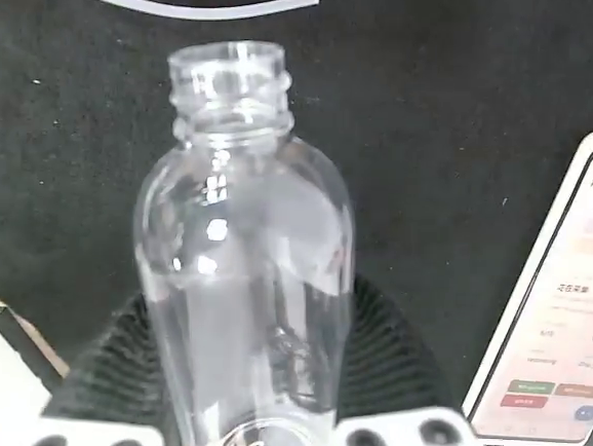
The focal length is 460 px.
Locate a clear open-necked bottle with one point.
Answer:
[243,266]

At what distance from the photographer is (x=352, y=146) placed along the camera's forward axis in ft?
0.57

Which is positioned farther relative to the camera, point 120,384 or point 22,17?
point 22,17

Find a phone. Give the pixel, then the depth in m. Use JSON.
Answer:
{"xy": [566, 329], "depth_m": 0.215}

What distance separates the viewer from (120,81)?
15.8 cm

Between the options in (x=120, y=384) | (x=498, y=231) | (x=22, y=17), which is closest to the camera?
(x=120, y=384)

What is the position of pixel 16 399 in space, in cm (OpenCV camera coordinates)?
(-11.8, 7.4, 19.3)

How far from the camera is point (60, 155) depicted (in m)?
0.17

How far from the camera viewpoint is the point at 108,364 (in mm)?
94

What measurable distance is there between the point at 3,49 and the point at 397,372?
0.510 ft

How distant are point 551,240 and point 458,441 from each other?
146 mm

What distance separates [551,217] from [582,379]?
9.2 centimetres

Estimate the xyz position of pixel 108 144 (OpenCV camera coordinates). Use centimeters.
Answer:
(-6.8, -2.8, 16.6)

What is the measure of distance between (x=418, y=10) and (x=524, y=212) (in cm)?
9.3

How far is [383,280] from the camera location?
20.3 centimetres

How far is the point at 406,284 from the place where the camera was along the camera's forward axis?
0.20 meters

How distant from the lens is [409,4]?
0.16 meters

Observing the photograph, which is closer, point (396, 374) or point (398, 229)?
point (396, 374)

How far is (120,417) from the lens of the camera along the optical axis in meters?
0.08
